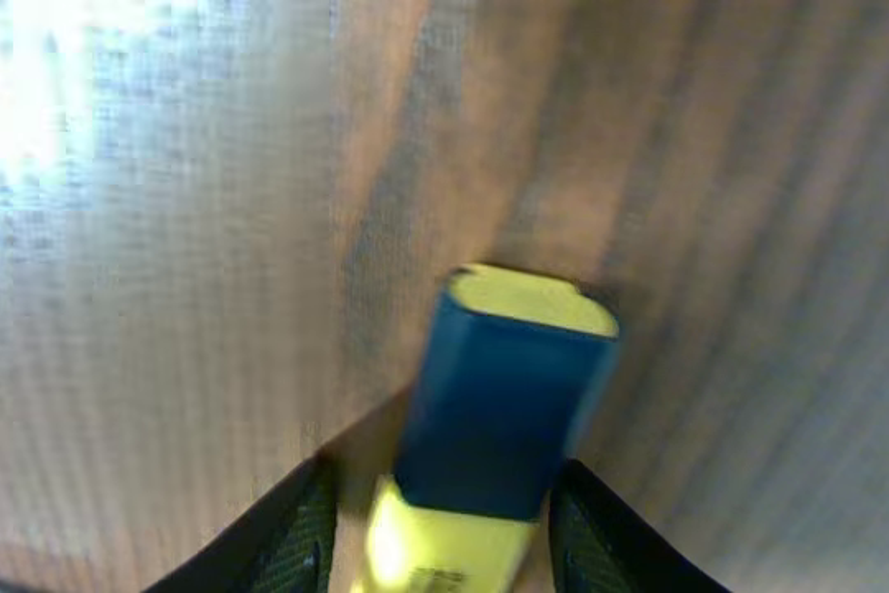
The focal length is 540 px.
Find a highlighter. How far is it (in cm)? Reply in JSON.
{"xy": [524, 343], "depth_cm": 6.6}
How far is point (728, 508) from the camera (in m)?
0.104
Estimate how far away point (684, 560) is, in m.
0.061
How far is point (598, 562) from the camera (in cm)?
6.9
